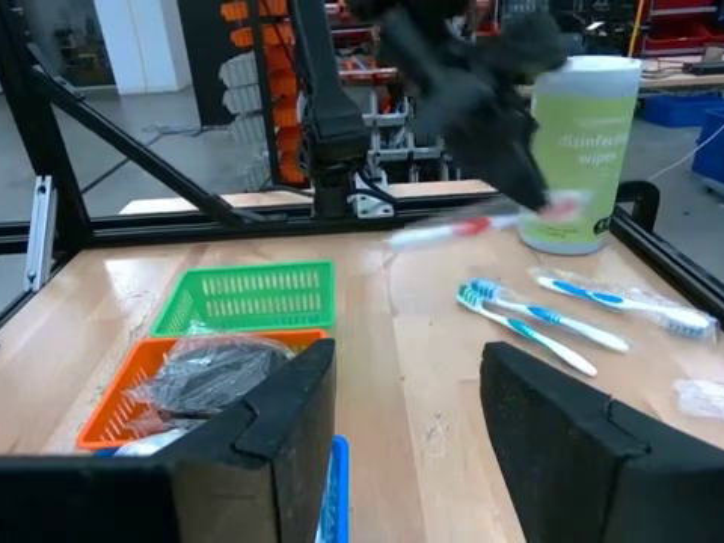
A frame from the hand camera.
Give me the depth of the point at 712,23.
I'd estimate 144.5 inches.
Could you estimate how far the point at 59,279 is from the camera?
The depth is 23.7 inches.
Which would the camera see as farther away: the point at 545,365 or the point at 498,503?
It's the point at 498,503.
